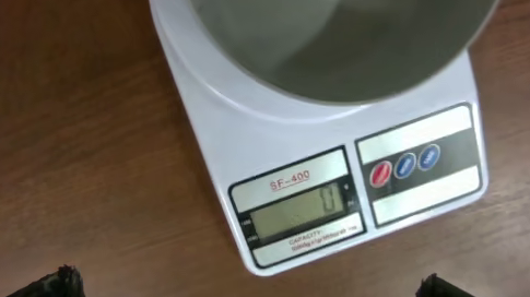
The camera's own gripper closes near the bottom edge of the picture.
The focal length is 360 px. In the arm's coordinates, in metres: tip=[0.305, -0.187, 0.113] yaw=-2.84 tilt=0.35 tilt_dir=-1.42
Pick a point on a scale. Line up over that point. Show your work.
Scale: pixel (334, 173)
Where the gripper would land: (244, 208)
Error right in the picture ≈ 0.050 m
Error up in the picture ≈ 0.020 m
Picture right, in the arm's axes = (cos(yaw), sin(yaw)) = (cos(-2.84), sin(-2.84)) = (-0.955, -0.297)
Picture up, in the arm's axes = (-sin(yaw), cos(yaw)) = (0.297, -0.955)
Move = error right * picture right + error up * picture up = 0.050 * (-0.955, -0.297) + 0.020 * (0.297, -0.955) = (-0.042, -0.034) m
Goal = tip + move = (0.305, -0.187) + (-0.042, -0.034) = (0.263, -0.221) m
Length of the move = sqrt((-0.042)^2 + (-0.034)^2) = 0.054 m
Already lined up (within 0.02 m)? 0.054 >= 0.02, so no
